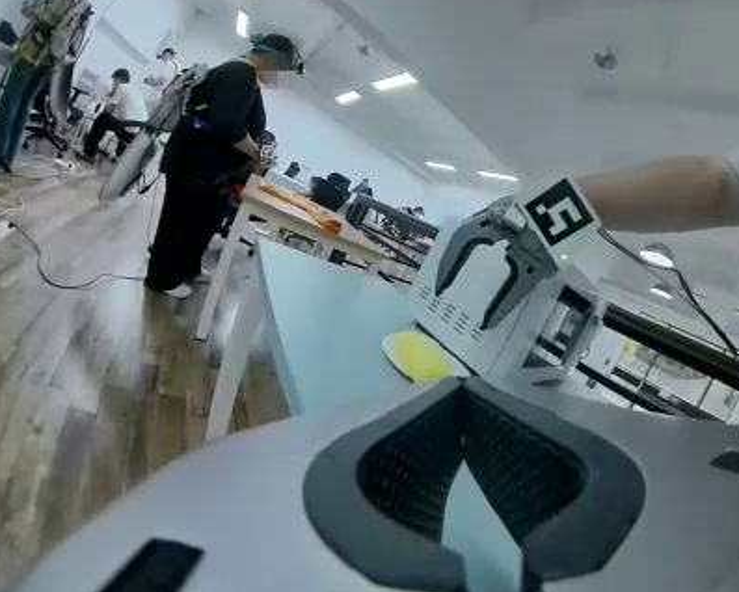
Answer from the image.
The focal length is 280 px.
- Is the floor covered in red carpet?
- No, it looks like wood.
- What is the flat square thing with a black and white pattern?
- It is a printed visual marker, like the ones cameras use for tracking.
- Would you say the plate located at <389, 347> sits under 0.2 m away from the camera? Write 1 for yes and 0 for no.
- 0
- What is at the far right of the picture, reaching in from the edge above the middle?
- It is a person's bare forearm.
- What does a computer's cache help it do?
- Get frequently used data faster.
- Any idea how far the plate located at <389, 347> is from the spot at <481, 45>? Tell me briefly.
- Estimated: 2.98 m.
